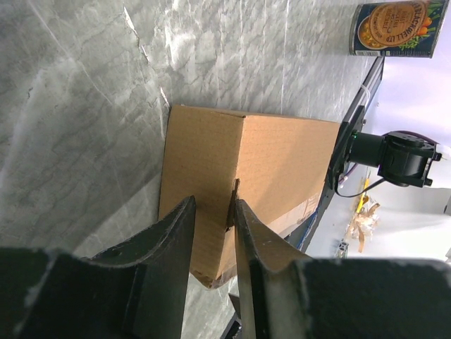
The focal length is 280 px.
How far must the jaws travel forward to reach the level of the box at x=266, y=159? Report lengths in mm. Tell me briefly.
29 millimetres forward.
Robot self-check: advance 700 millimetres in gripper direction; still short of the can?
no
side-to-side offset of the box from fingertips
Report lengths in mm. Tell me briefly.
About 31 millimetres to the right, I think.
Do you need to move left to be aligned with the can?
no
